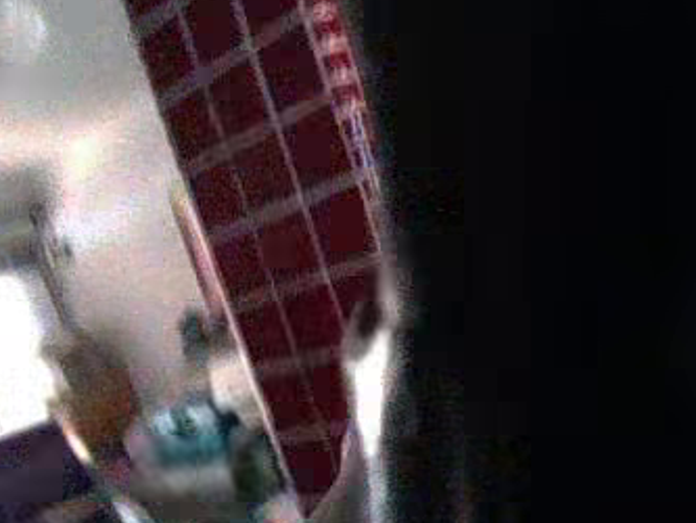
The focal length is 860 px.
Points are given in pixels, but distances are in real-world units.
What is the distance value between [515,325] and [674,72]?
0.02 m

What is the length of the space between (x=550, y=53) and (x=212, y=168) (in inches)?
22.34

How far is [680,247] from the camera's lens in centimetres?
6.2

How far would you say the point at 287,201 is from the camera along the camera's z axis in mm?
584

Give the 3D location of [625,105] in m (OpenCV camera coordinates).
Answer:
(0.021, -0.012, 0.062)

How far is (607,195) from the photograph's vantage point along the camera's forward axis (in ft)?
0.21

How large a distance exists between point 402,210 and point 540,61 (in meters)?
0.02

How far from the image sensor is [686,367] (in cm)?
6.2

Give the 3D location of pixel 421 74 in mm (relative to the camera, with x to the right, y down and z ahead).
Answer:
(6, -15, 68)

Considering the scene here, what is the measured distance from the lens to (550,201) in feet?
0.21

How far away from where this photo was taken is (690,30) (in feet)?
0.20

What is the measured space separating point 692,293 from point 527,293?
0.041 ft

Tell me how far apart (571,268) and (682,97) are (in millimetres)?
15

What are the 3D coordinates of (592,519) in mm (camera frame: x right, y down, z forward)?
(20, 21, 65)

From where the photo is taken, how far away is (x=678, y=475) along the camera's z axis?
2.45 inches

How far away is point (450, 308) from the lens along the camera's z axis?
0.07m

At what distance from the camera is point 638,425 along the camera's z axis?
6.4cm
